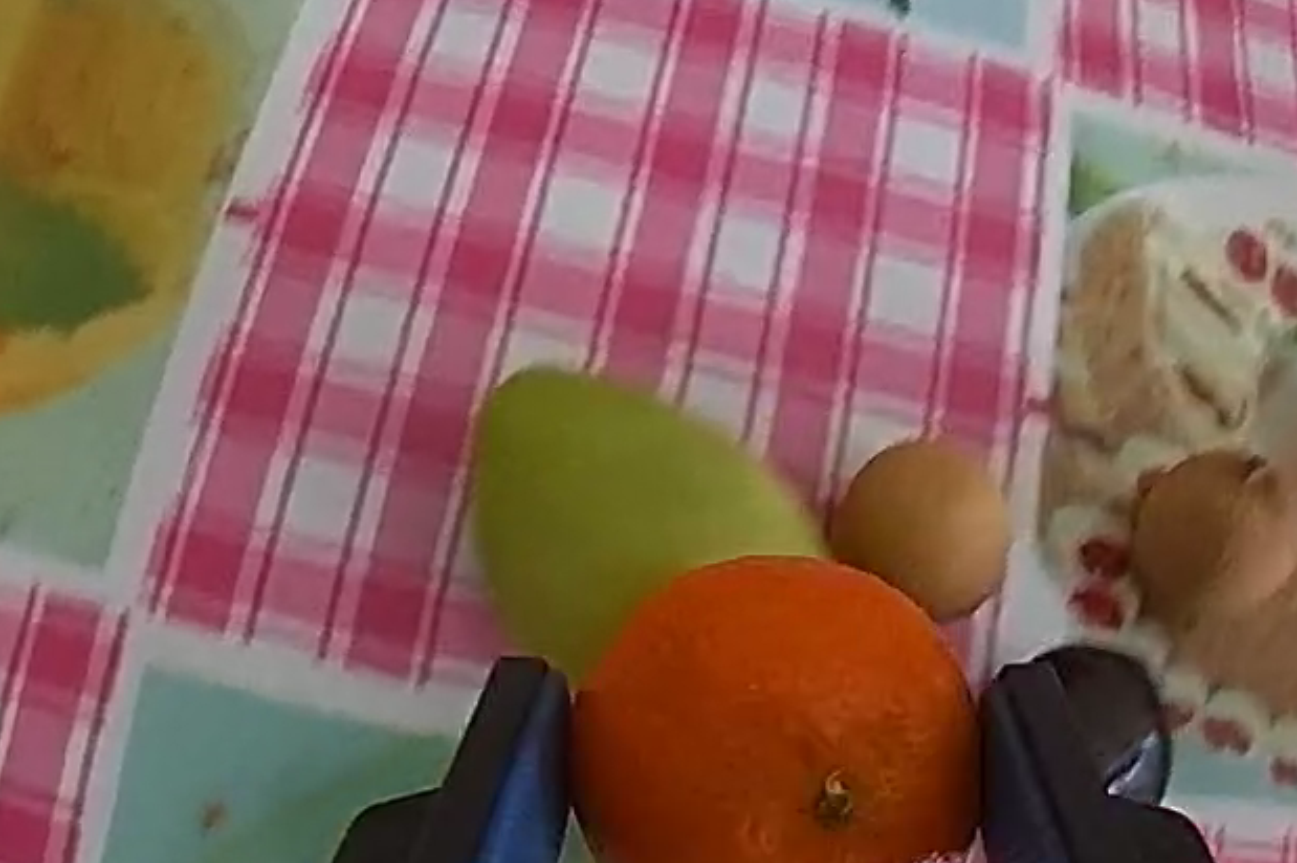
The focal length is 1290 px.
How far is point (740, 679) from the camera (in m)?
0.111
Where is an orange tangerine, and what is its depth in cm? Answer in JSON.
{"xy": [774, 757], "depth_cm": 10.8}
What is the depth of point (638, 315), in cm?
19.3
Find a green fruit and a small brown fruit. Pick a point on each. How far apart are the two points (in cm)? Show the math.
Green fruit: pixel (621, 503), depth ≈ 14.9 cm
Small brown fruit: pixel (925, 522), depth ≈ 17.0 cm
Gap across the image ≈ 3.9 cm
Depth gap = 17.0 - 14.9 = 2.1 cm
Distance = sqrt(gap across the image^2 + depth gap^2) = sqrt(3.9^2 + 2.1^2) = 4.4 cm
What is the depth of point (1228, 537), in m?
0.177
